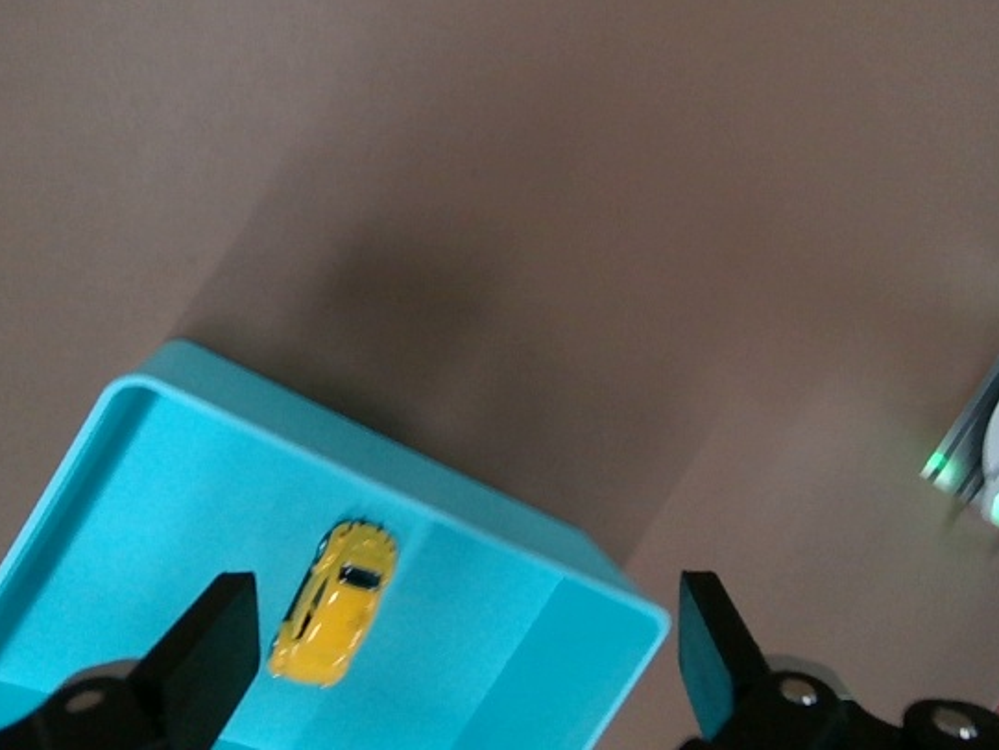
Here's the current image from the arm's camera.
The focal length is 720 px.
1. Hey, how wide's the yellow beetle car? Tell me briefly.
Approximately 0.047m.
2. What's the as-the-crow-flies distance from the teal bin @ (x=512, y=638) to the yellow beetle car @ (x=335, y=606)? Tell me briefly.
Close to 0.145m.
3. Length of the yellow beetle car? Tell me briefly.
Around 0.100m, longest side.
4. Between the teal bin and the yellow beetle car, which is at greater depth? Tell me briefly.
The more distant is the teal bin.
